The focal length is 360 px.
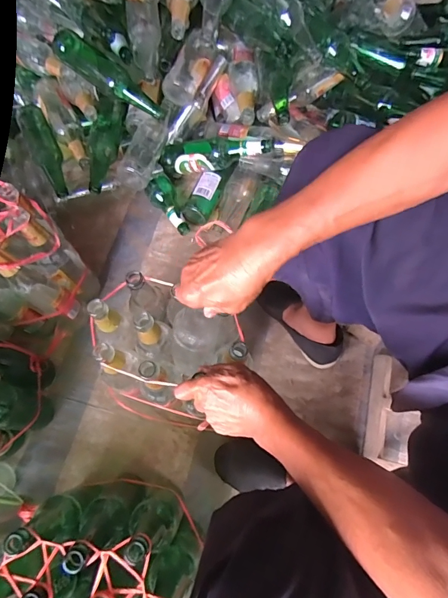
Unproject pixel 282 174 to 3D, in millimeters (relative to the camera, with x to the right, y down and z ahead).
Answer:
(133, -280, 820)

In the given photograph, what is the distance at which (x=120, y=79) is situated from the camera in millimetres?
775

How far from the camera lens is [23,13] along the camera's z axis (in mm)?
799

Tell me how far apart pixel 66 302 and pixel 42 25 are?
0.643 meters

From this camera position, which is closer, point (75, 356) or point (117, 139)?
point (75, 356)

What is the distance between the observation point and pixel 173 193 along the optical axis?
869 millimetres

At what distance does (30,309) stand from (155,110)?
1.608 ft

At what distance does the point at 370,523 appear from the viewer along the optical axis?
0.907 feet

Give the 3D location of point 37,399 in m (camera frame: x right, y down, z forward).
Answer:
(-0.337, 0.182, 0.656)

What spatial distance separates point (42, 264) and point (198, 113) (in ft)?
1.704

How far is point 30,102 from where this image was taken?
893 mm

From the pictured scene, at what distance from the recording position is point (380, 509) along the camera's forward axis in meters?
0.279

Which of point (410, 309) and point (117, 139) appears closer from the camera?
point (410, 309)

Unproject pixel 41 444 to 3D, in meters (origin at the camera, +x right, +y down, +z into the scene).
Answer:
(-0.355, 0.282, 0.706)

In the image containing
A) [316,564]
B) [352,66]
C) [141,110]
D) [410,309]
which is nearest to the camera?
[316,564]

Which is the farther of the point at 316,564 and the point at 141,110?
the point at 141,110

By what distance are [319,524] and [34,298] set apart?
0.575 m

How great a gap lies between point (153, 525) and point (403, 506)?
1.168ft

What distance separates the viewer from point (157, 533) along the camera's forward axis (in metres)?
0.486

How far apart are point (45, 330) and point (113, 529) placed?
1.408 ft

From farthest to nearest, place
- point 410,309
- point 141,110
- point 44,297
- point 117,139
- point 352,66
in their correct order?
point 117,139, point 141,110, point 352,66, point 44,297, point 410,309

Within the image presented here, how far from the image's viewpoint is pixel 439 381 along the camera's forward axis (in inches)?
14.71

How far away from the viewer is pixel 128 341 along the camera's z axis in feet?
2.034
